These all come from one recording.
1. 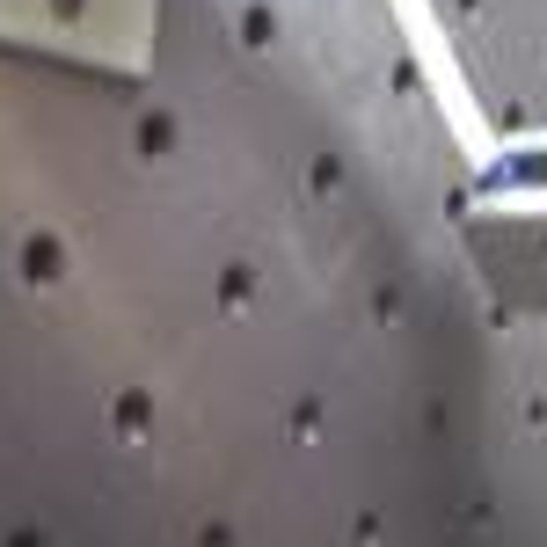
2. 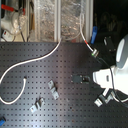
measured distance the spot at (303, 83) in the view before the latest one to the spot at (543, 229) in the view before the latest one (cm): 5
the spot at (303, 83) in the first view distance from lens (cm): 14
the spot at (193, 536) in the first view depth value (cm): 13
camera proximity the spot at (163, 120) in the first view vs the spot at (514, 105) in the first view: spot at (163, 120) in the first view
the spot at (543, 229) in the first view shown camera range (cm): 12
